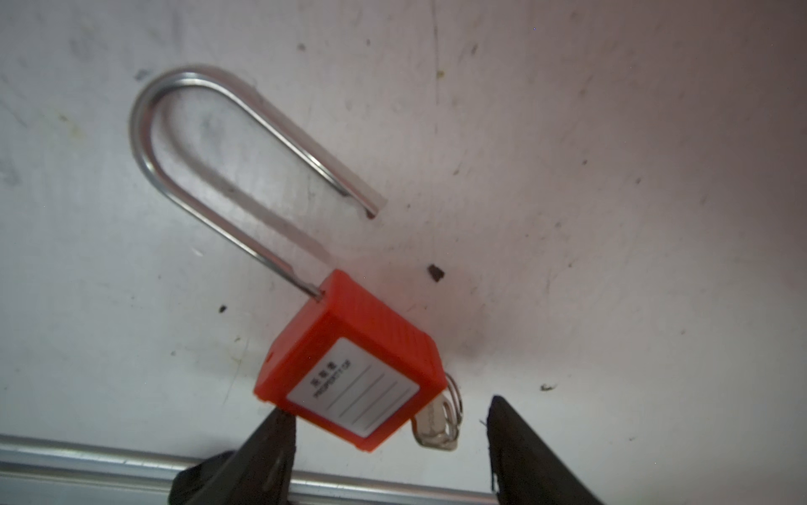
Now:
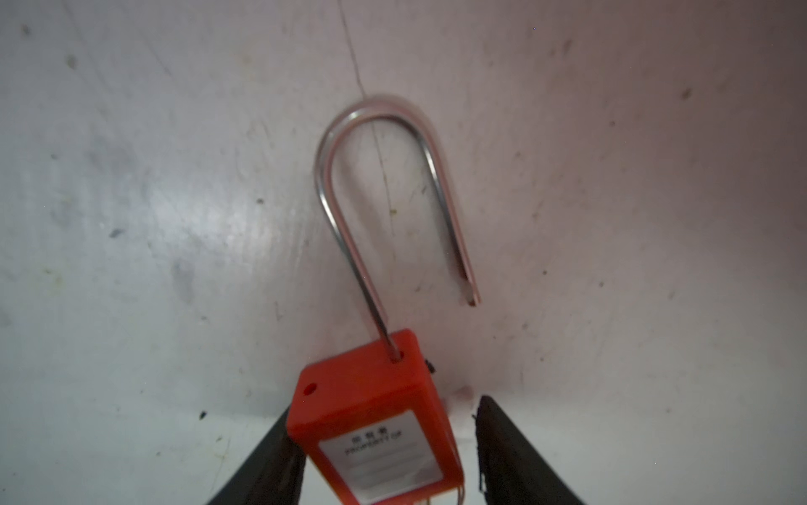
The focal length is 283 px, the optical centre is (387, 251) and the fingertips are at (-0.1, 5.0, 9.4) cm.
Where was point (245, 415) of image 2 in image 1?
[266, 312]
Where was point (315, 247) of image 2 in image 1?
[357, 112]
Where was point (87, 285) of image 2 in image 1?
[107, 139]
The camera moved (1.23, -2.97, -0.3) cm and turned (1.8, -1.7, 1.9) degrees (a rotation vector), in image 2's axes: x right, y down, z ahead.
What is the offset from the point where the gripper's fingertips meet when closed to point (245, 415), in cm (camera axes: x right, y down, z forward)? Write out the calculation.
Match in image 1: (266, 312)
Lens distortion: small
With the camera's turn undone = (266, 312) rotated by (-1.8, 1.7, -1.9) degrees = (277, 324)
Shift in y = 324 - 415 = -91 px
Pixels from centre = 324 - 251 = 73 px
Depth = (focal length × move down - pixels from centre × move ahead) / shift = (283 × (-2.97) - 73 × (-0.3)) / (-91) = (-840.51 - (-21.9)) / (-91) = -818.61 / (-91) = 9.0 cm
Right of the camera ≈ -4.5 cm
Down from the camera ≈ 4.9 cm
Offset = (right, down, depth) - fingertips = (-4.5, 4.9, 9.0) - (-0.1, 5.0, 9.4) = (-4.4, -0.1, -0.4) cm
Would the fingertips close on that exact spot? maybe
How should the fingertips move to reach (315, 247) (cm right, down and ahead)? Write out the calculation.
Match in image 1: (357, 112)
Lens distortion: small
With the camera's turn undone = (357, 112) rotated by (-1.8, 1.7, -1.9) degrees = (361, 124)
Shift in y = 124 - 247 = -123 px
Pixels from centre = 124 - 251 = -127 px
Depth = (focal length × move down - pixels from centre × move ahead) / shift = (283 × (-2.97) - (-127) × (-0.3)) / (-123) = (-840.51 - 38.1) / (-123) = -878.61 / (-123) = 7.1 cm
Right of the camera = (x - centre x) × depth / focal length = (315 - 387) × 7.1 / 283 = -1.8 cm
Down from the camera = (y - centre y) × depth / focal length = (247 - 251) × 7.1 / 283 = -0.1 cm
Offset = (right, down, depth) - fingertips = (-1.8, -0.1, 7.1) - (-0.1, 5.0, 9.4) = (-1.7, -5.1, -2.3) cm
Would the fingertips close on that exact spot? no
